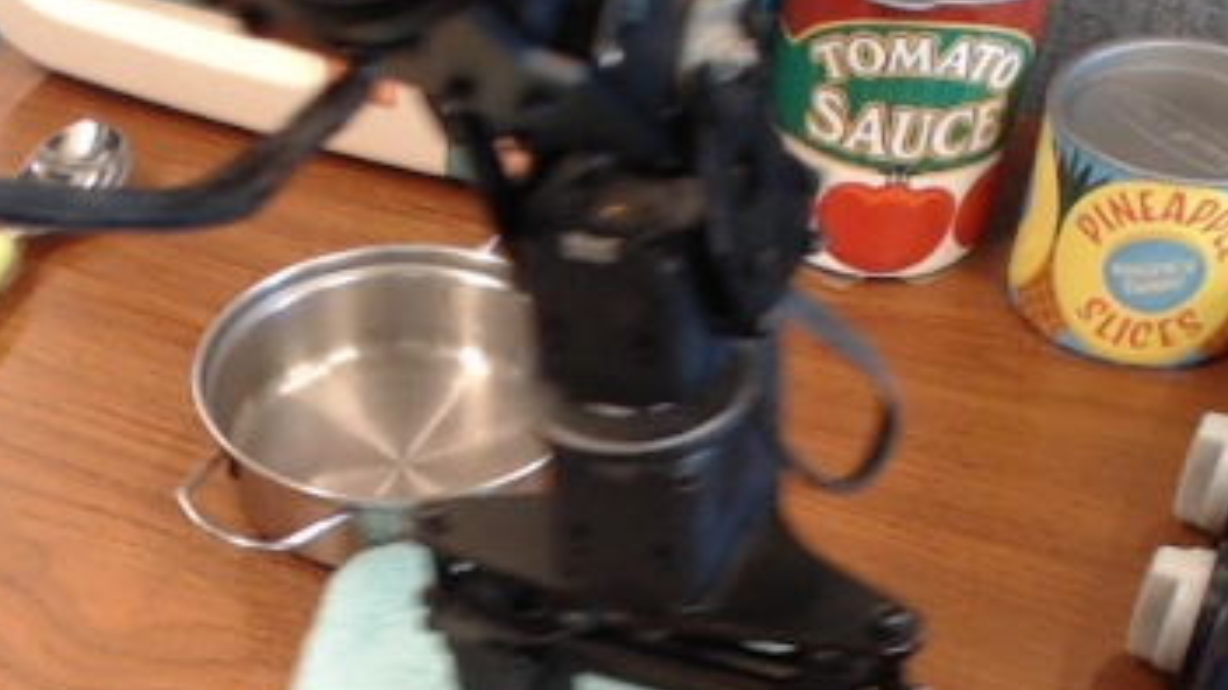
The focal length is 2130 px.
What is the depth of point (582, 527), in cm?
37.9
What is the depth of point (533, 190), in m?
0.352
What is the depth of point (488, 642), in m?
0.412
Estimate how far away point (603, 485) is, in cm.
36.9
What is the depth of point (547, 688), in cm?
43.5
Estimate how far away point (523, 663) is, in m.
0.415
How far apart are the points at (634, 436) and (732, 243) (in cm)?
4.2
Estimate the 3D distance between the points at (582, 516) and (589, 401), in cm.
2.7
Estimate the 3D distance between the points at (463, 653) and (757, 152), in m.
0.127
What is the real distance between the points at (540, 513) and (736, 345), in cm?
7.3
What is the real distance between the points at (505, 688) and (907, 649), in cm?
8.2
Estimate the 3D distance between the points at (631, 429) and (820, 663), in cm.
6.4
